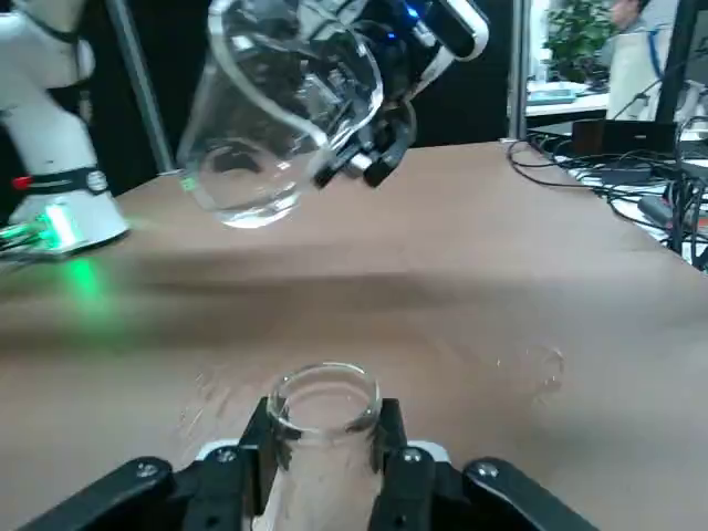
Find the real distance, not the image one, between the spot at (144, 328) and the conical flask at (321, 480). around 476 mm
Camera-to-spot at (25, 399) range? around 433 mm
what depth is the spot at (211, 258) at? around 728 mm
